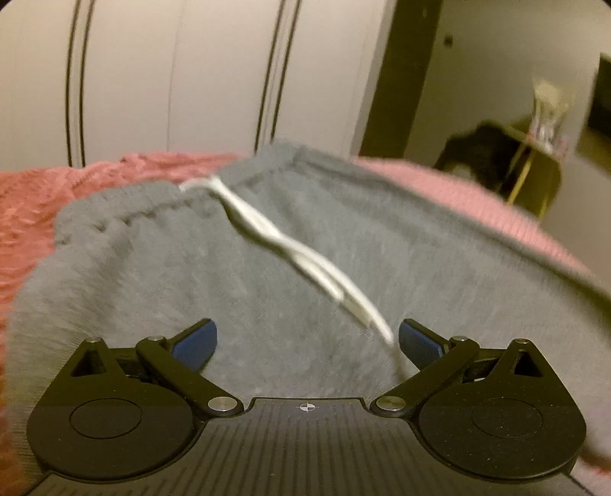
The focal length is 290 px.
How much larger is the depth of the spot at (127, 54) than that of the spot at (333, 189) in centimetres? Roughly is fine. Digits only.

34

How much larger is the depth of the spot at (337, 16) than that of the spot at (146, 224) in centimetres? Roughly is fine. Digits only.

72

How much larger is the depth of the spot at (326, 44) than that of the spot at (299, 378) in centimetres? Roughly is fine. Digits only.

86

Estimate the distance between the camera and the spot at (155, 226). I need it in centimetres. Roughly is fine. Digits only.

20

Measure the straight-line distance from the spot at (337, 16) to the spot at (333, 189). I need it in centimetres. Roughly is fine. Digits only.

115

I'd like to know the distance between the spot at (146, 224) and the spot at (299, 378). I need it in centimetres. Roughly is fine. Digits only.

16

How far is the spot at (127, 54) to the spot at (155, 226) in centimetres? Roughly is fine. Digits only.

97

